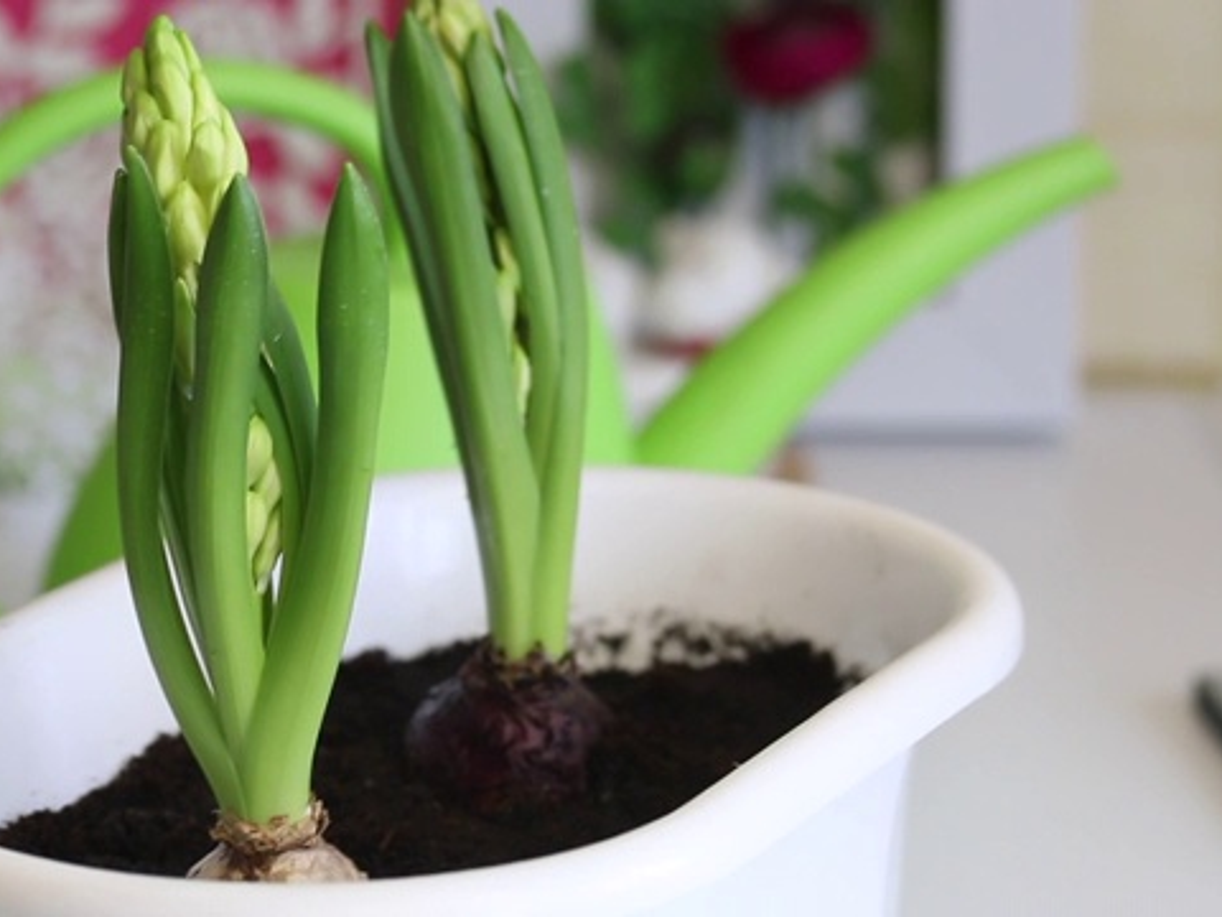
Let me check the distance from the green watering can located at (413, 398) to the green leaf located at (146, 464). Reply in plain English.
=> ~34.2 centimetres
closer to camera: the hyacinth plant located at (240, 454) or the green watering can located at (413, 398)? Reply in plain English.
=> That's the hyacinth plant.
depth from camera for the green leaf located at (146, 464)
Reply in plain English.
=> Maybe 82.7 centimetres.
